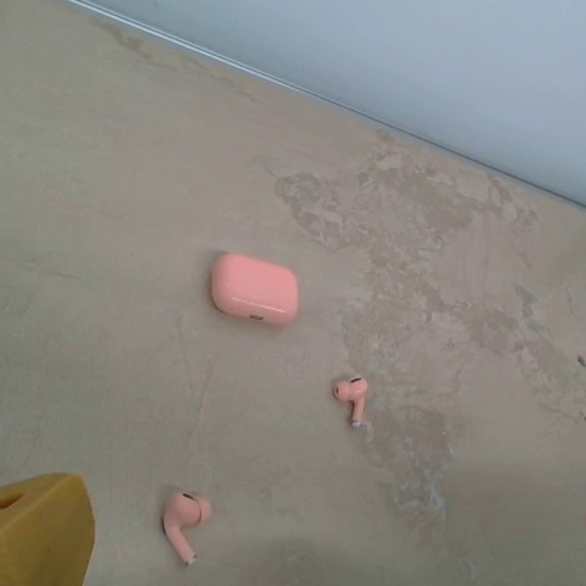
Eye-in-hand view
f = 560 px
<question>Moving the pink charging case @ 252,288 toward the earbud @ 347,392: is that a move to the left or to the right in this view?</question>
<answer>Right.</answer>
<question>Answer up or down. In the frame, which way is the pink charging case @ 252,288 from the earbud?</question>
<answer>Up.</answer>
